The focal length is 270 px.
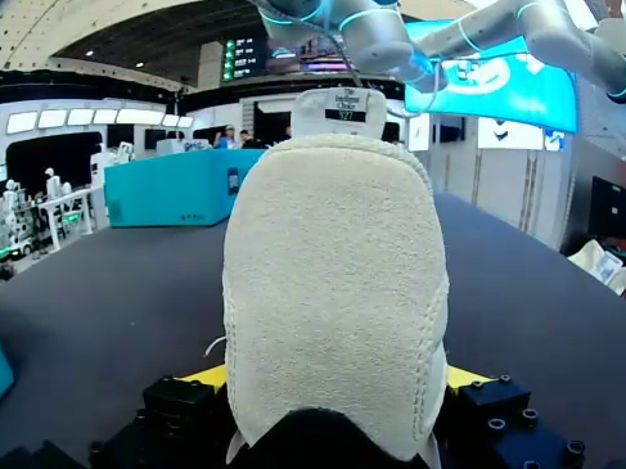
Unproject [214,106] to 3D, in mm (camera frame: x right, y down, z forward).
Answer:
(-2468, -3183, 5862)

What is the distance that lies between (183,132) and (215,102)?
3.660 ft

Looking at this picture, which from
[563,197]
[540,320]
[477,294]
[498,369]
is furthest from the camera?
[563,197]

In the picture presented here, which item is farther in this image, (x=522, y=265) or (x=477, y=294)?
(x=522, y=265)

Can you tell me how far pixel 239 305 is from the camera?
6.4cm

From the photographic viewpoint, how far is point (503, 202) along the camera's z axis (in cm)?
340.1

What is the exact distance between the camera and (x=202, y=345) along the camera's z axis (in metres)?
0.168

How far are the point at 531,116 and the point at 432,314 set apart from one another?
1565 mm

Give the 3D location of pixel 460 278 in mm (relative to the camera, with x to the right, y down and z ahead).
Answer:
(162, 46, 266)

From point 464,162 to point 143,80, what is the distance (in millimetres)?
7653

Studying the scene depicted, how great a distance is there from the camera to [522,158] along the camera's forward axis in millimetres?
2905

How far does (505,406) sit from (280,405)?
61 mm

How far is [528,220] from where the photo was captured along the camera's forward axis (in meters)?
2.821

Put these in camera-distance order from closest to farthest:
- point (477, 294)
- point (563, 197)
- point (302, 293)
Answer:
1. point (302, 293)
2. point (477, 294)
3. point (563, 197)

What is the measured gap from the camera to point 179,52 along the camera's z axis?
16.353 ft

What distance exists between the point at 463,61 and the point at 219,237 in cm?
158.5

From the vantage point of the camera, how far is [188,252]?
1.142ft

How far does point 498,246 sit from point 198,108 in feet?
23.439

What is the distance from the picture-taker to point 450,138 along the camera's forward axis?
464.6cm

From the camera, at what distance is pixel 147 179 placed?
0.462 meters

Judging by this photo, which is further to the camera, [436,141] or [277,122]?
[277,122]

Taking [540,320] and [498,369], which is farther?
[540,320]

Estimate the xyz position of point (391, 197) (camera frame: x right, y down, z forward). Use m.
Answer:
(0.018, -0.009, 0.060)
